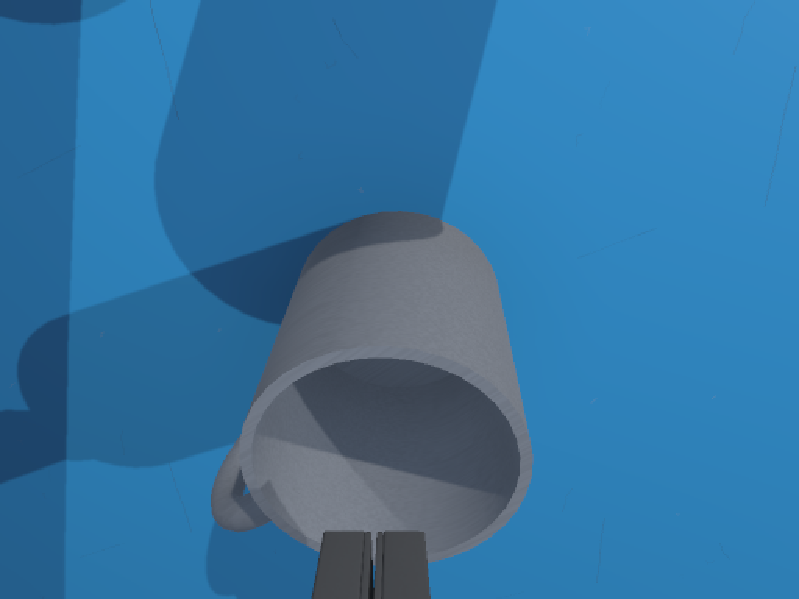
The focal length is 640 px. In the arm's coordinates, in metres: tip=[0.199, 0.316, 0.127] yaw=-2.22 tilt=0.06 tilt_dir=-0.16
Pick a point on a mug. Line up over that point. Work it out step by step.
Mug: at (386, 411)
Where the gripper would land: (394, 327)
Offset right in the image ≈ -0.003 m
Offset up in the image ≈ -0.026 m
Image right, in the arm's axes = (cos(yaw), sin(yaw)) = (cos(-2.22), sin(-2.22)) = (-0.605, -0.797)
Image up, in the arm's axes = (-sin(yaw), cos(yaw)) = (0.797, -0.605)
Move = offset right × image right + offset up × image up = -0.003 × (-0.605, -0.797) + (-0.026) × (0.797, -0.605) = (-0.019, 0.018) m
New position = tip + move = (0.199, 0.316) + (-0.019, 0.018) = (0.180, 0.334) m
Length of the move = √((-0.019)² + 0.018²) = 0.026 m
Lined up already (within 0.02 m)? 0.026 ≥ 0.02, so no
